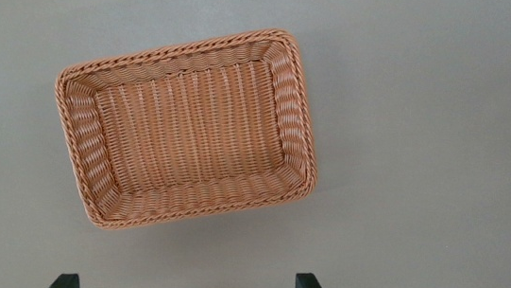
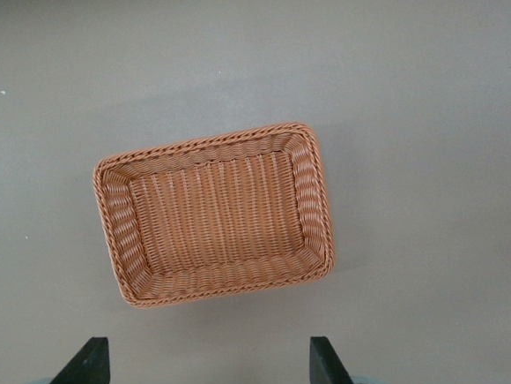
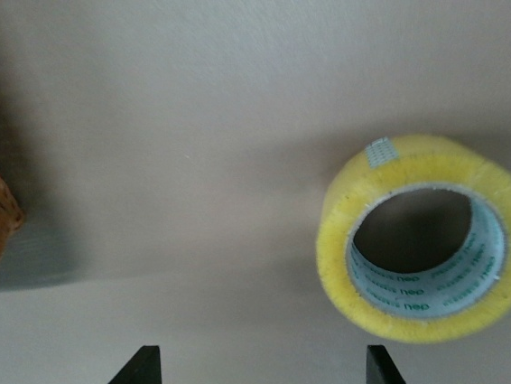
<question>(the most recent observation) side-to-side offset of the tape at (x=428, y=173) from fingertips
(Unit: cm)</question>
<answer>7 right</answer>
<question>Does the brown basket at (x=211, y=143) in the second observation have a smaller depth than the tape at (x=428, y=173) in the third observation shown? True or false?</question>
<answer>false</answer>
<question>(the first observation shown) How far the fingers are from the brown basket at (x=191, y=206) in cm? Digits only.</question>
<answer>39</answer>
